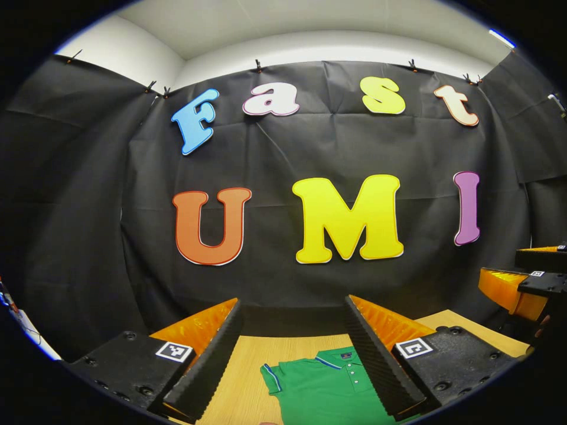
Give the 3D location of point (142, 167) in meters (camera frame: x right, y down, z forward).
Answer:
(-0.567, -0.205, 0.581)

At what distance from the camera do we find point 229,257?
0.55m

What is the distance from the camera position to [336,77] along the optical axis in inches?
23.49

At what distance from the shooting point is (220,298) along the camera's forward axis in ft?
1.72

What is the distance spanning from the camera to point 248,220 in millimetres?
561

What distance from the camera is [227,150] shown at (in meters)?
0.59

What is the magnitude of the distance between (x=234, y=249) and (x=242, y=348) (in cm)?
36.8

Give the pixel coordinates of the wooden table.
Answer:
[250, 366]

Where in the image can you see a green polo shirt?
[327, 386]

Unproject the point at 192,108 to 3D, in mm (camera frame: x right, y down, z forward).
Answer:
(-390, -489, 611)

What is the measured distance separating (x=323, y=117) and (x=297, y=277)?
2.016ft

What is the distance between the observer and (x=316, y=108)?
0.59m

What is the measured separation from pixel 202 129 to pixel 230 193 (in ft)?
1.06

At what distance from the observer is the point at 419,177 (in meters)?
0.52

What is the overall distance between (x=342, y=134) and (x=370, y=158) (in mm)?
135

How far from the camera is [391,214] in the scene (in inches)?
20.18
